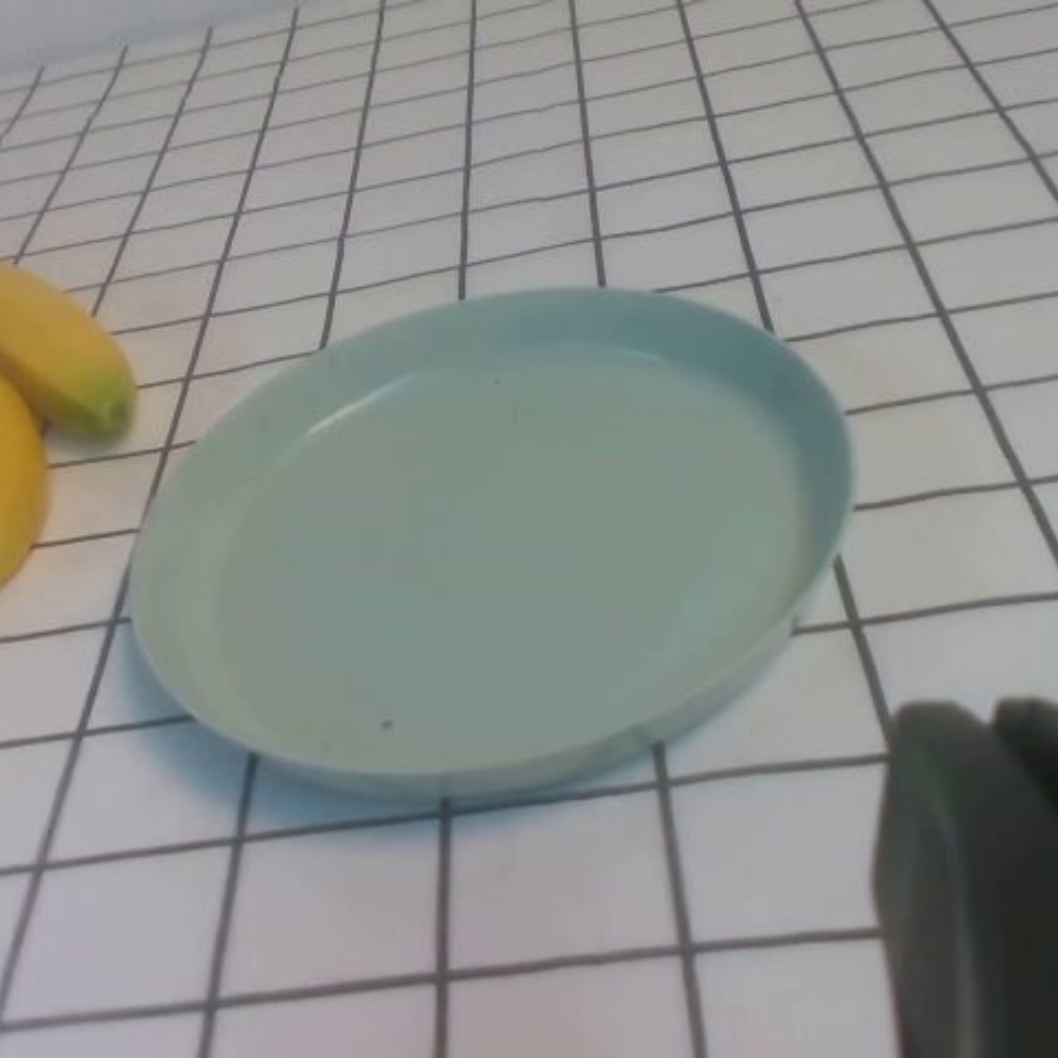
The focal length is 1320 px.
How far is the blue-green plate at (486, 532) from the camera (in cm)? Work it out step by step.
Physical size ≈ 17.9 cm
Opposite edges: (140, 644), (852, 447)
Size in the image = √((852 − 140)² + (644 − 447)²) = 739 px
Depth = focal length × physical size / size in the image = 1320 × 17.9 / 739 = 32.0 cm
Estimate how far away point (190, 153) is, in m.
0.589
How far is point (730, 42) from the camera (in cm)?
55.5
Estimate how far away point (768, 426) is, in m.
0.351
